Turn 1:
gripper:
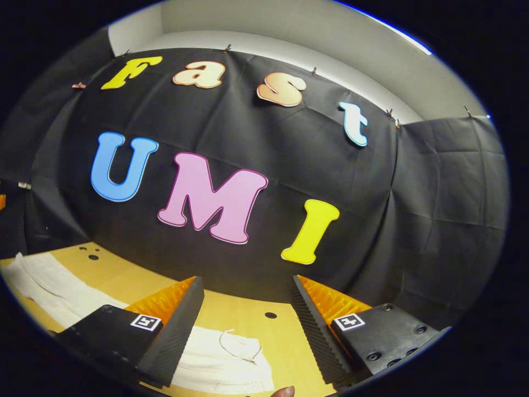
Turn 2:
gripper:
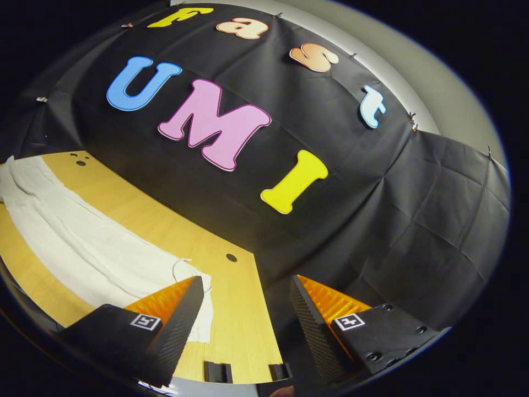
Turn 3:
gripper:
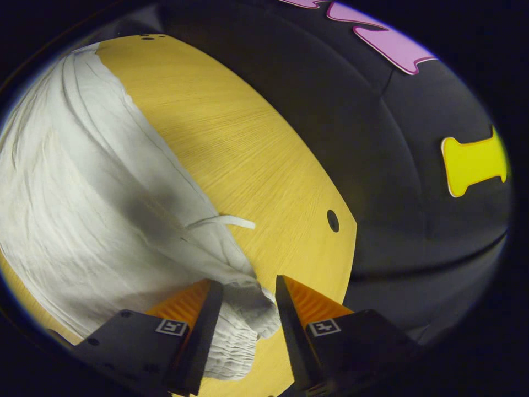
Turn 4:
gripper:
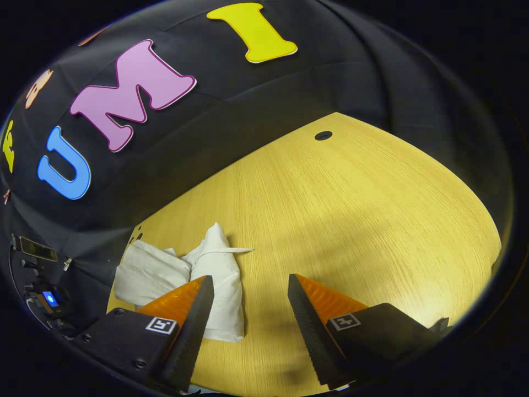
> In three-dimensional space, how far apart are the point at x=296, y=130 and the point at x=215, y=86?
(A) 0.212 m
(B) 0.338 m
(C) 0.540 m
(B)
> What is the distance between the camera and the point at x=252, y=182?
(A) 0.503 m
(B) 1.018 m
(A)
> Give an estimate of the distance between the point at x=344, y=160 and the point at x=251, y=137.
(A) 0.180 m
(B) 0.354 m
(B)
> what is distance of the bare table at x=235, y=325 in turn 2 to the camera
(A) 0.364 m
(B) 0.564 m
(A)
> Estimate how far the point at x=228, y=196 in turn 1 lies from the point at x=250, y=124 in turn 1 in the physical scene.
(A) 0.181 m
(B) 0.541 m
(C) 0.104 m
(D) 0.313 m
(D)
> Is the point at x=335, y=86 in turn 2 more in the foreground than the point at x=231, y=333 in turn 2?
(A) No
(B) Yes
(A)
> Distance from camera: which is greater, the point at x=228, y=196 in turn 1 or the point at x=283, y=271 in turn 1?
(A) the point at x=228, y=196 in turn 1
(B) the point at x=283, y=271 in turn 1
(B)
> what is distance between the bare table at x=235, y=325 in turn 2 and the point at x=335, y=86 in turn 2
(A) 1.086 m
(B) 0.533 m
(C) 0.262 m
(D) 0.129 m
(A)
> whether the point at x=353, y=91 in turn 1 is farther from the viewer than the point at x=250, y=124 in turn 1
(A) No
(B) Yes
(B)
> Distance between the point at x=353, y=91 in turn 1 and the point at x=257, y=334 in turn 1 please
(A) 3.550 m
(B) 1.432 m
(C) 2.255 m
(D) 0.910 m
(B)
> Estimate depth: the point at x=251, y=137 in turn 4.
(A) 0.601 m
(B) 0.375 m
(A)
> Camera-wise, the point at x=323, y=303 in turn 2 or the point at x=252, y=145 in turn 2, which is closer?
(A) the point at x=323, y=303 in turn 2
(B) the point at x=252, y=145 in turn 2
(A)
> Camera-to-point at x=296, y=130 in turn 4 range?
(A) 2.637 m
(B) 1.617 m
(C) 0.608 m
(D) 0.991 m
(C)
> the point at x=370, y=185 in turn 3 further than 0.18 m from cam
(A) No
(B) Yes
(B)
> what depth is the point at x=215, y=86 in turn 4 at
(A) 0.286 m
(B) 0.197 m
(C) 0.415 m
(C)
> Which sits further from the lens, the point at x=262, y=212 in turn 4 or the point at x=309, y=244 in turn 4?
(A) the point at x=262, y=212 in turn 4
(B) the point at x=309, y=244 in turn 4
(A)
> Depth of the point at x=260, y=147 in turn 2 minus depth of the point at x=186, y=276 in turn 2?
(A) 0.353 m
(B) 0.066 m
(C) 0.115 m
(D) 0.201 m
(D)
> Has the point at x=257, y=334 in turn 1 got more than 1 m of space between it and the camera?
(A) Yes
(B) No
(B)
